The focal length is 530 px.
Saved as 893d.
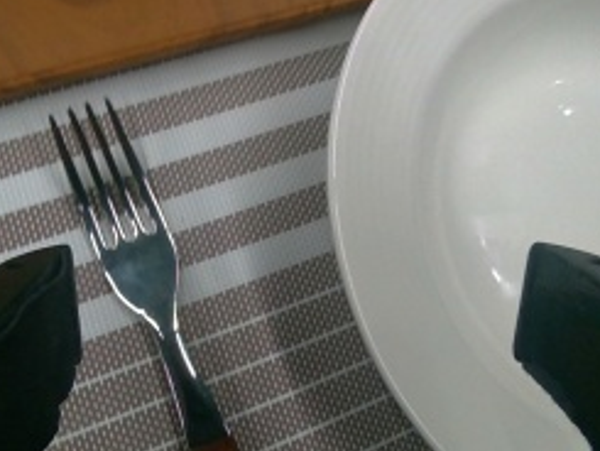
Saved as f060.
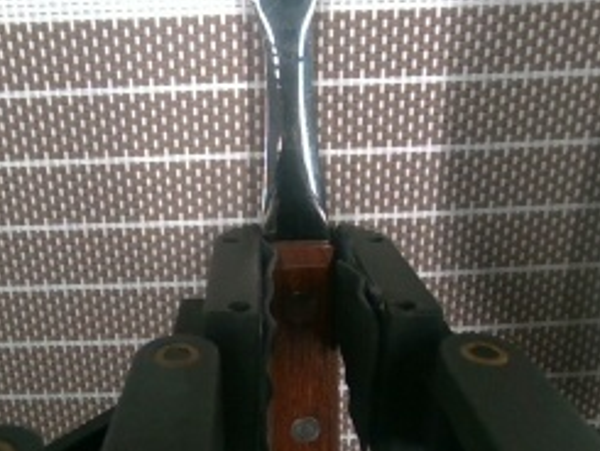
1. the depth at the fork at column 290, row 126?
10.3 centimetres
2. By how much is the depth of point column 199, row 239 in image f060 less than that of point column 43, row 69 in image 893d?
5.2 centimetres
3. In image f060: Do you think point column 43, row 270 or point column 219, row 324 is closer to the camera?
point column 219, row 324
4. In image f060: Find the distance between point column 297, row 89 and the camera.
10.1 centimetres
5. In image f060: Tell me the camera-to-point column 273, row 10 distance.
9.6 centimetres
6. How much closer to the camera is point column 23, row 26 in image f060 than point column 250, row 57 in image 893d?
9.4 centimetres
